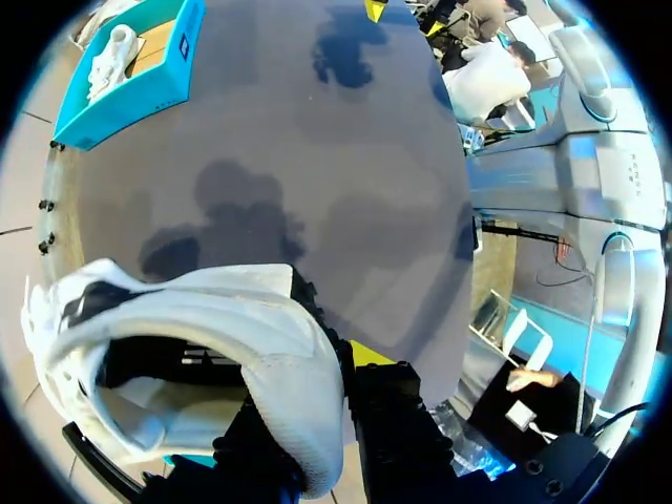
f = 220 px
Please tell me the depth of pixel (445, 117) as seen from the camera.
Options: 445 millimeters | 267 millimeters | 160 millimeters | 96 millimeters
445 millimeters
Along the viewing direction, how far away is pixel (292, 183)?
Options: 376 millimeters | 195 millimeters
376 millimeters
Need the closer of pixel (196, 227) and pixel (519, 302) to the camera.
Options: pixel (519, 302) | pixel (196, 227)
pixel (196, 227)
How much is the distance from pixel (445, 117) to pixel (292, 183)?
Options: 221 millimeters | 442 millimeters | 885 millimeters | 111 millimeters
442 millimeters
